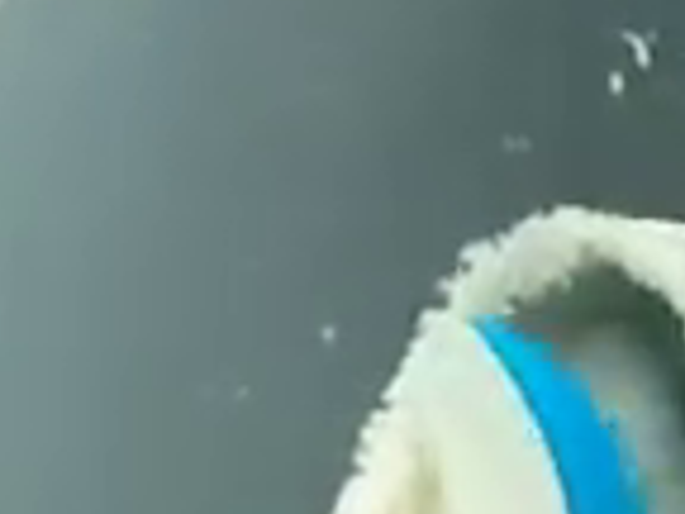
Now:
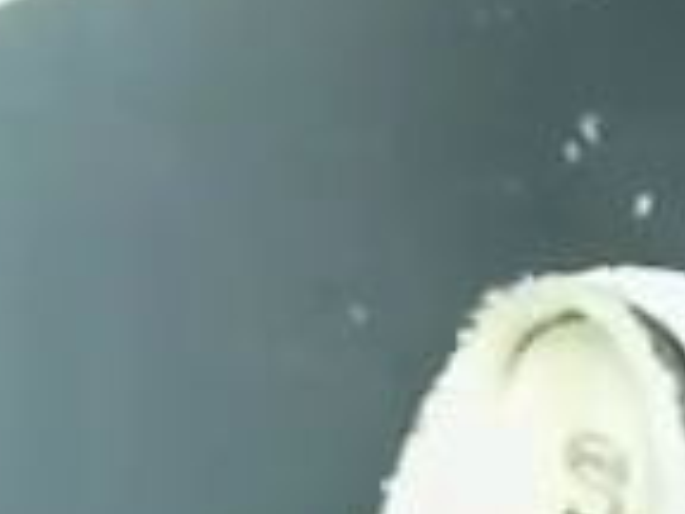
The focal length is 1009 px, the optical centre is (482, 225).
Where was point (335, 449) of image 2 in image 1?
[303, 513]
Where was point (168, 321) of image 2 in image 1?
[127, 351]
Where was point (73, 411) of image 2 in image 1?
[29, 462]
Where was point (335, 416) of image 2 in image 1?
[305, 469]
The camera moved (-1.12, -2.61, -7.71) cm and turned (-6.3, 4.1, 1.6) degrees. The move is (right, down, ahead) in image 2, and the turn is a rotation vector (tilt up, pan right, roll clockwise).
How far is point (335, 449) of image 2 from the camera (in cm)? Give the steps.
Same point in image 1: (303, 513)
Lens distortion: too large to triangulate
Depth ≈ 31.2 cm
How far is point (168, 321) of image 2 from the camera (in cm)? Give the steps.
Same point in image 1: (127, 351)
Lens distortion: too large to triangulate
Depth ≈ 36.7 cm
